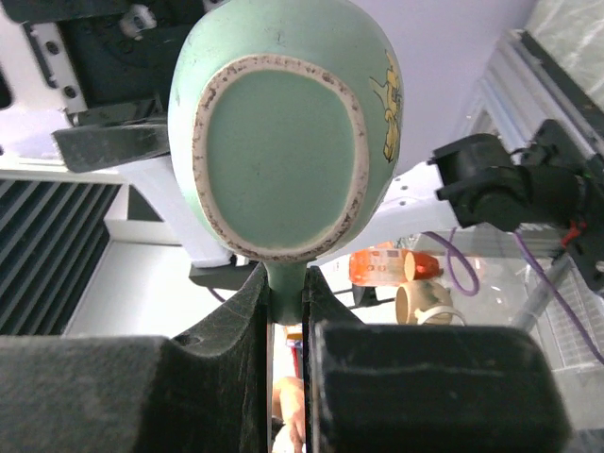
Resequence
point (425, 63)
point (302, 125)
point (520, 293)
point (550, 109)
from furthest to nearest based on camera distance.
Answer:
point (425, 63) > point (520, 293) > point (550, 109) > point (302, 125)

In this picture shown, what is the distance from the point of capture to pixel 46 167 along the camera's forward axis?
2.276 feet

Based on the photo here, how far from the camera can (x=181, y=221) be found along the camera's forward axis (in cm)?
37.3

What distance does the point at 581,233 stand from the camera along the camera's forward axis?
372 mm

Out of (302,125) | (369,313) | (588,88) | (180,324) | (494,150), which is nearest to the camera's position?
(302,125)

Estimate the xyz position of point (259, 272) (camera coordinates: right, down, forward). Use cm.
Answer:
(-1.7, 1.6, 12.6)

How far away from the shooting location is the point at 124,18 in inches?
6.93

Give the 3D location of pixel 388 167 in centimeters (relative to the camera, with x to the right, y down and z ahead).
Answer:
(2.3, -1.6, 10.8)

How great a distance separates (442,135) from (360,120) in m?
0.655

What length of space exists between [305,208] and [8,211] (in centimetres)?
291.2

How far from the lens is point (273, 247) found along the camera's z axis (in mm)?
102

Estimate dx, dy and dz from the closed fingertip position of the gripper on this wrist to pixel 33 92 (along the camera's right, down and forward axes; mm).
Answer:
(-132, -81, 30)

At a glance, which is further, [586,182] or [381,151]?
[586,182]

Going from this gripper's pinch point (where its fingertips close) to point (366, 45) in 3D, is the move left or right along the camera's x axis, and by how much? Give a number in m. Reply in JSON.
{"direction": "right", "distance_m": 0.019}

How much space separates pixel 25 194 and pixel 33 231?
0.945 ft

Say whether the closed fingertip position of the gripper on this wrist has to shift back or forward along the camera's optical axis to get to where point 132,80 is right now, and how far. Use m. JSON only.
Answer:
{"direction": "forward", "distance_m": 0.036}

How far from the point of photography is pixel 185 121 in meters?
0.094

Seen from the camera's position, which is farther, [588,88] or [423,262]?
[423,262]

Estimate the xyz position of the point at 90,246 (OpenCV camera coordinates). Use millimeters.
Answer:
(-1869, 196, 3141)

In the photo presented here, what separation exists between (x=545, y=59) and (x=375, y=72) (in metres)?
0.479

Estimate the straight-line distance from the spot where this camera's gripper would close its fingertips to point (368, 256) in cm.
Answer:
71.1

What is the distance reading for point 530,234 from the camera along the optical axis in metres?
0.450

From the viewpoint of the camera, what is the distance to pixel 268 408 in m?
0.087

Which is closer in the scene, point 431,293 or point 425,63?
point 425,63

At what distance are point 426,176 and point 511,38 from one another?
325 mm

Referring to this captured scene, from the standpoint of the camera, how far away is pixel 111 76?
18.3 centimetres

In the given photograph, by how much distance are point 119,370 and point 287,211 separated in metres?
0.070
